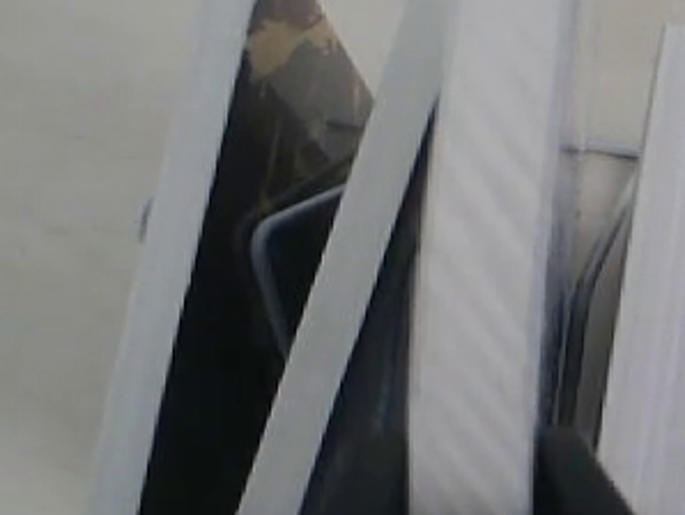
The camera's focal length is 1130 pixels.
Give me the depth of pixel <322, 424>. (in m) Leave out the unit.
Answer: 0.217
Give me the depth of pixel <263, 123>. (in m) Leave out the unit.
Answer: 0.258
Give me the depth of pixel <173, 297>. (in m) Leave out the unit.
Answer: 0.232
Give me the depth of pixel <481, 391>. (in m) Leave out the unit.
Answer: 0.106
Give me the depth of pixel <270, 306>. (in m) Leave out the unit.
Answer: 0.271
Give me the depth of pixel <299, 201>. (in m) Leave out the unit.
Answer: 0.290
